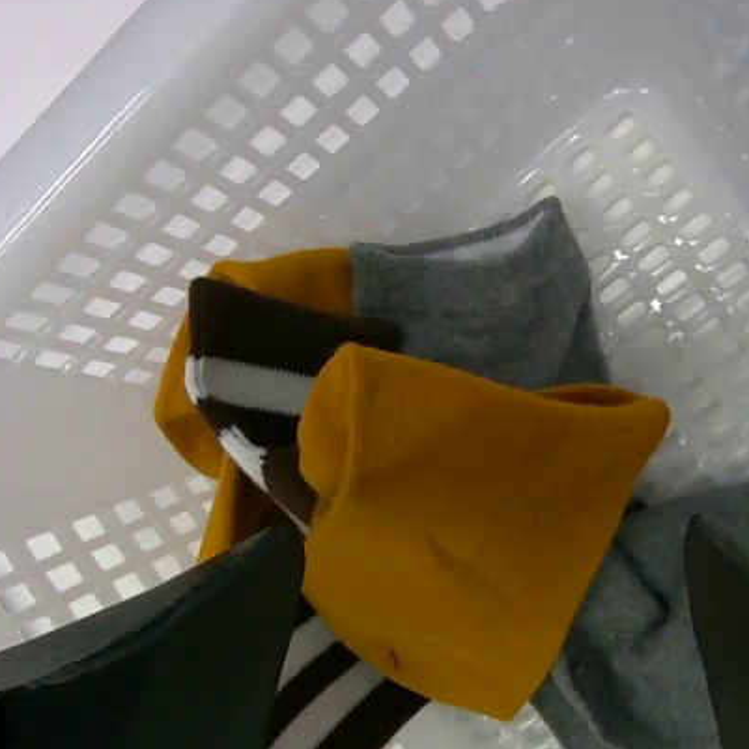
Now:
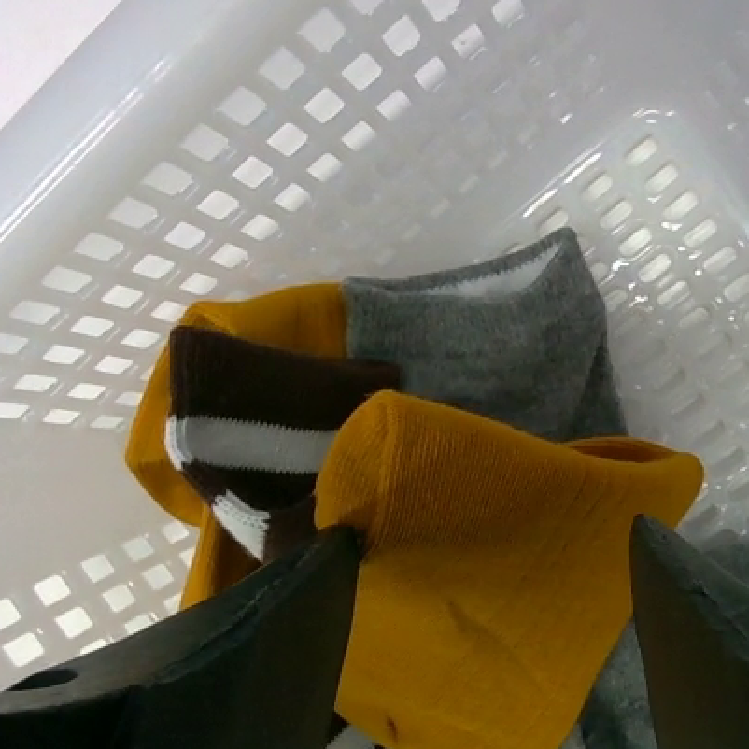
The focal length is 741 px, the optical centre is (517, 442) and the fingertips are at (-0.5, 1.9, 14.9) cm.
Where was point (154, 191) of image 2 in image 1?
[182, 155]
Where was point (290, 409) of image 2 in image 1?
[302, 353]
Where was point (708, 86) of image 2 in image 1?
[677, 66]
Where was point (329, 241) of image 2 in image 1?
[338, 209]
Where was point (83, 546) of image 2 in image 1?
[116, 490]
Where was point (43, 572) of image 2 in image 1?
[81, 511]
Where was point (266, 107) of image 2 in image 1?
[279, 80]
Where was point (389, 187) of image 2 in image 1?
[391, 159]
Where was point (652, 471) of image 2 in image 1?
[616, 414]
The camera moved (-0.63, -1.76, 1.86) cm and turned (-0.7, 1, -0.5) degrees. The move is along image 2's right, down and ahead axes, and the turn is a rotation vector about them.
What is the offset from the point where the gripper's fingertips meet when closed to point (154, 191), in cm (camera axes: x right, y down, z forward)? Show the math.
In image 1: (182, 155)
Lens distortion: small
Without the rotation = (182, 155) rotated by (0.7, -1, 0.5) degrees = (167, 139)
Disparity in y = 139 − 191 = -52 px
Pixels from centre = 139 − 442 = -303 px
Depth = (focal length × move down − pixels from centre × move ahead) / disparity = (741 × (-1.76) − (-303) × 1.86) / (-52) = (-1304.16 − (-563.58)) / (-52) = -740.58 / (-52) = 14.2 cm
Right of the camera ≈ -7.1 cm
Down from the camera ≈ -4.9 cm
From the fingertips = (right, down, depth) − fingertips = (-7.1, -4.9, 14.2) − (-0.5, 1.9, 14.9) = (-6.6, -6.8, -0.7) cm
Between the fingers? no
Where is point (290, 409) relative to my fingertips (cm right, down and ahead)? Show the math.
In image 1: (302, 353)
Lens distortion: small
Without the rotation = (302, 353) rotated by (0.7, -1, 0.5) degrees = (288, 341)
Disparity in y = 341 − 409 = -68 px
Pixels from centre = 341 − 442 = -101 px
Depth = (focal length × move down − pixels from centre × move ahead) / disparity = (741 × (-1.76) − (-101) × 1.86) / (-68) = (-1304.16 − (-187.86)) / (-68) = -1116.3 / (-68) = 16.4 cm
Right of the camera = (x − centre x) × depth / focal length = (290 − 517) × 16.4 / 741 = -5.0 cm
Down from the camera = (y − centre y) × depth / focal length = (409 − 442) × 16.4 / 741 = -0.7 cm
From the fingertips = (right, down, depth) − fingertips = (-5.0, -0.7, 16.4) − (-0.5, 1.9, 14.9) = (-4.5, -2.6, 1.5) cm
Between the fingers? no
